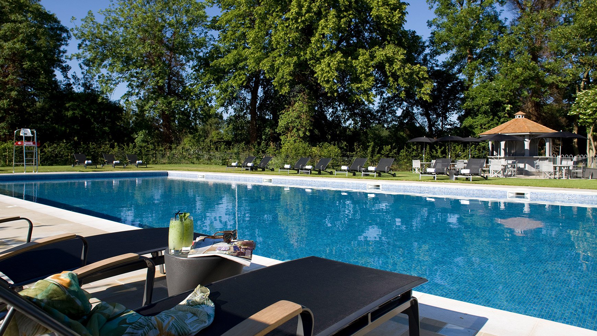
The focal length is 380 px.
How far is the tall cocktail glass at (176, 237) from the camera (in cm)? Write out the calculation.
Endpoints: (177, 217), (175, 253)
Actual size ≈ 23.6 cm
Size in the image = √((177 - 175)² + (253 - 217)²) = 36 px
Depth = focal length × actual size / size in the image = 380 × 23.6 / 36 = 249.1 cm
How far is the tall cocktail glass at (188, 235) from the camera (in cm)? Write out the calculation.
Endpoints: (189, 215), (187, 251)
Actual size ≈ 24.0 cm
Size in the image = √((189 - 187)² + (251 - 215)²) = 36 px
Depth = focal length × actual size / size in the image = 380 × 24.0 / 36 = 253.3 cm
